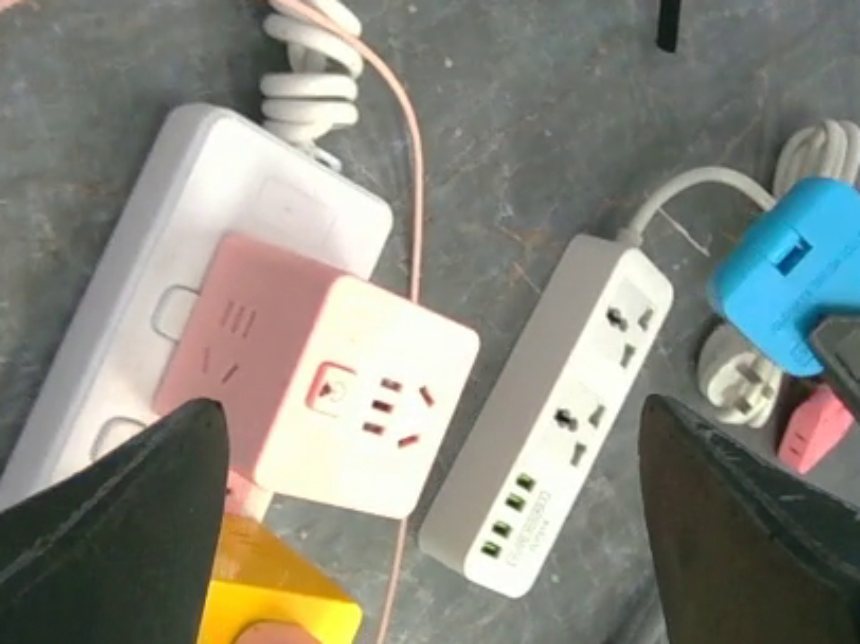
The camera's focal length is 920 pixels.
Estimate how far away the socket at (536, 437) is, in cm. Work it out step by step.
Real size: about 15.5 cm
Endpoints: (466, 575), (633, 249)
Apparent size = sqrt((633 - 466)^2 + (575 - 249)^2) = 366 px
Depth = focal length * real size / apparent size = 920 * 15.5 / 366 = 39.0 cm
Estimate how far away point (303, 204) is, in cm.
28.9
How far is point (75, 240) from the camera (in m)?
0.276
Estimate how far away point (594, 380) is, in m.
0.400
